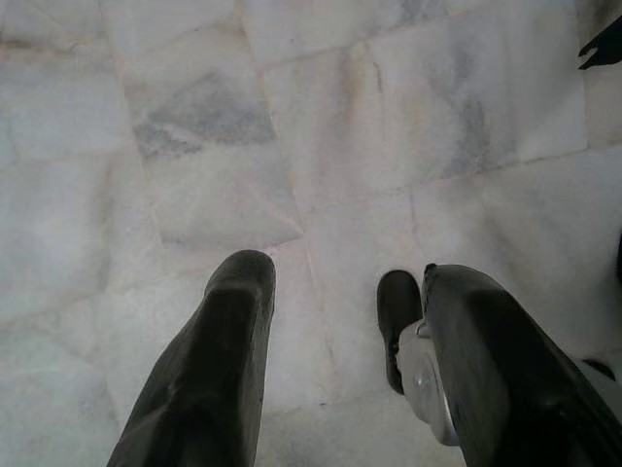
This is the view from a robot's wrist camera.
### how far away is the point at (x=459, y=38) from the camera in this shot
69.4 cm

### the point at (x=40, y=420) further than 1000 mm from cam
no

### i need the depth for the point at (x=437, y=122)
68.5 cm

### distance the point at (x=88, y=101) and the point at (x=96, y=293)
36.0 cm

